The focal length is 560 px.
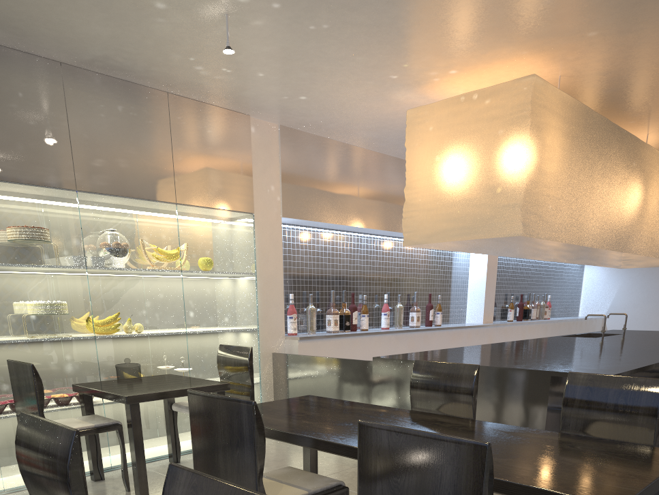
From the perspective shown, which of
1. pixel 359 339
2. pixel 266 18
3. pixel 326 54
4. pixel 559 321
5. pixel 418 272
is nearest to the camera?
pixel 266 18

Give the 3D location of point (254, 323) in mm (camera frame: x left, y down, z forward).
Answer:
(306, 292, 2357)

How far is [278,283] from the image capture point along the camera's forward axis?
2.49m

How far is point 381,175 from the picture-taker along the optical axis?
300 cm

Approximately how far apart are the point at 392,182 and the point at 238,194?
96 cm

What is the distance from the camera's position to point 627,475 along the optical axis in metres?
0.76

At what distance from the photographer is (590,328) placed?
191 inches

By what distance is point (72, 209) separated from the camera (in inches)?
74.5

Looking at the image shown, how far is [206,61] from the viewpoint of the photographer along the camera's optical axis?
6.39ft

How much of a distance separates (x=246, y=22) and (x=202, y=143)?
63 centimetres

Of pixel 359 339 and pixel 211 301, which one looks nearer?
pixel 211 301

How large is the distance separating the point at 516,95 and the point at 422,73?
31cm

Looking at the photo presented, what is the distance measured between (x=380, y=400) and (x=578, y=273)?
12.1 ft

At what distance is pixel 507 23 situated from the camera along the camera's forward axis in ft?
5.71

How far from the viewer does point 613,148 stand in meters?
2.35

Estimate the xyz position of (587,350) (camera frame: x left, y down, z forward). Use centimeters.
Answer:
(-102, 38, 225)

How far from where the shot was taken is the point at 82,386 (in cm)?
170

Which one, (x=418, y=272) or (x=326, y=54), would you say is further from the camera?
(x=418, y=272)

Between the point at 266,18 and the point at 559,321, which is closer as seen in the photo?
the point at 266,18

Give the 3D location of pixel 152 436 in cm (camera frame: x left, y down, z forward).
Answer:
(65, 65, 196)

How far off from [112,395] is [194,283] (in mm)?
675

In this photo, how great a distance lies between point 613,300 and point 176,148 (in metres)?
4.16

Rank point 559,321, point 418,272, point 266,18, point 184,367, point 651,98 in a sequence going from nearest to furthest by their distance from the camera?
1. point 266,18
2. point 184,367
3. point 651,98
4. point 418,272
5. point 559,321
